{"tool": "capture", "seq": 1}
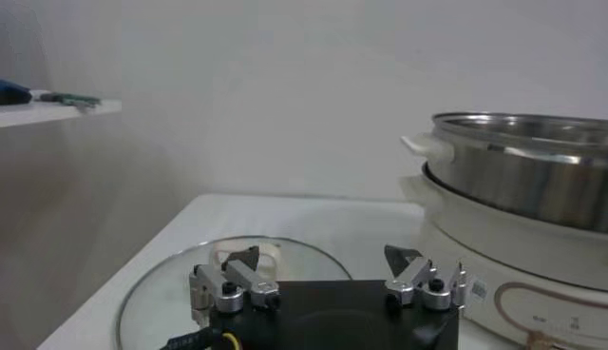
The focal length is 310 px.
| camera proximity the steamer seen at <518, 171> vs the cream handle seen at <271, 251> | the steamer |
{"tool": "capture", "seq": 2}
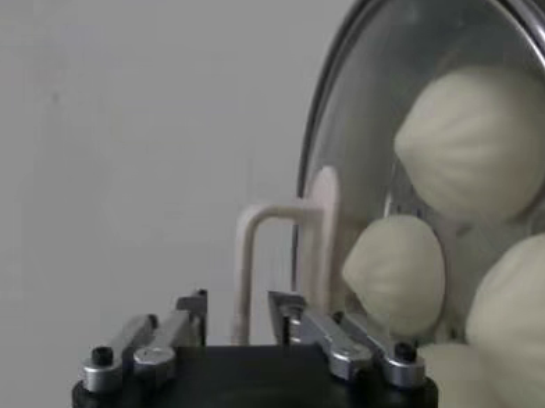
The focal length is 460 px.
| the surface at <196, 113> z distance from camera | 50.3 centimeters |
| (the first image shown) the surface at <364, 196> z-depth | 71.9 centimeters |
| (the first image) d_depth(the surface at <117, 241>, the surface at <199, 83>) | 13.0 centimeters |
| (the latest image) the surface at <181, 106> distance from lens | 50.0 centimeters |
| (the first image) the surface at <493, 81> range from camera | 63.1 centimeters |
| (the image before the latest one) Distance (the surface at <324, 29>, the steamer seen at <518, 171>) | 46.7 centimeters |
